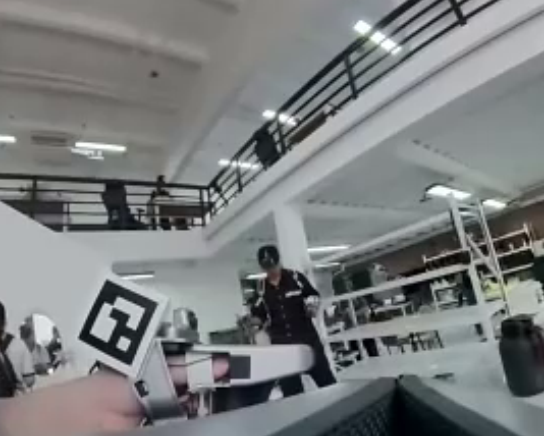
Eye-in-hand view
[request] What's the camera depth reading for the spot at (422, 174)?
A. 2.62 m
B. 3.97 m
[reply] B.
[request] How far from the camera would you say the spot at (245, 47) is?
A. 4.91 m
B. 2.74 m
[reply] A.
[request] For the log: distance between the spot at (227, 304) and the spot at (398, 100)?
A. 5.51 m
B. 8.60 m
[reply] A.
